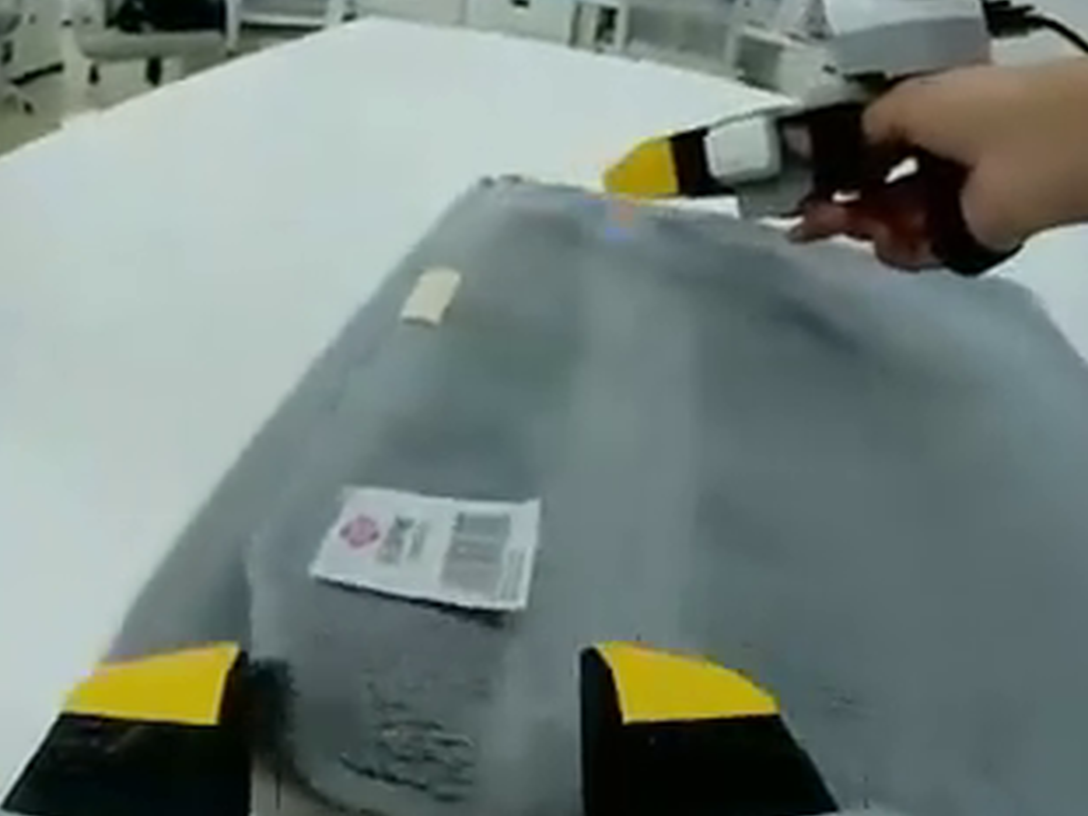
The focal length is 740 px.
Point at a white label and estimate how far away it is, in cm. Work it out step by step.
Pixel: (414, 548)
Endpoints: (322, 539), (534, 558)
Apparent size = √((534 − 322)² + (558 − 539)²) = 213 px
Real size ≈ 5.0 cm
Depth = focal length × real size / apparent size = 740 × 5.0 / 213 = 17.4 cm
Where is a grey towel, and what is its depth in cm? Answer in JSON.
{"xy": [816, 471], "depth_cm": 20.8}
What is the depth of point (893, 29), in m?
0.232
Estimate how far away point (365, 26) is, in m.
0.951
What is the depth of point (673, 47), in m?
2.593
